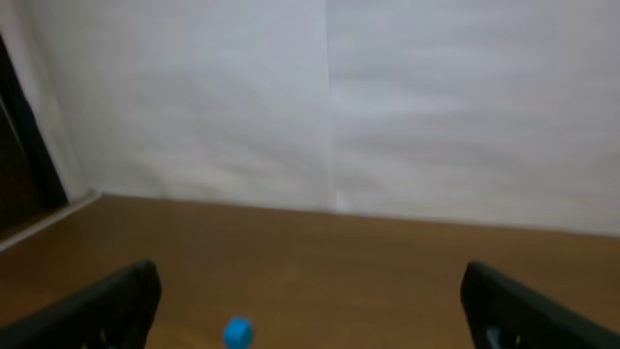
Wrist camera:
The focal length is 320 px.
Measured from the camera, the farther of the spot at (37, 248) and the blue cube located at (237, 333) is the spot at (37, 248).
From the spot at (70, 160) to the blue cube located at (237, 333) it is 36 inches.
In this image, the depth of the spot at (66, 251) is roughly 27 inches.
The image puts the spot at (152, 87) at a depth of 31 inches.
The distance from the spot at (66, 251) to the spot at (37, 248) is 4 inches.
